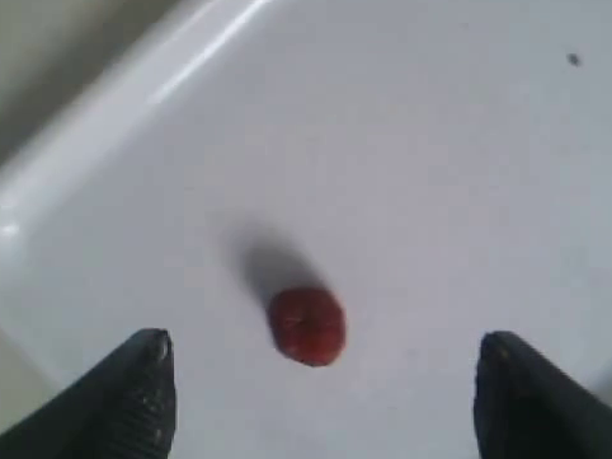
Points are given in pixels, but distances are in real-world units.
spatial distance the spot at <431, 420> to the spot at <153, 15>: 16.1 cm.
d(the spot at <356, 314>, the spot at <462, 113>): 7.4 cm.
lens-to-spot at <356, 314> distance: 21.1 cm.
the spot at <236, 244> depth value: 20.9 cm.
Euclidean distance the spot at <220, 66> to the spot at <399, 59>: 5.6 cm.
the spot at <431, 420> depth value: 21.8 cm.
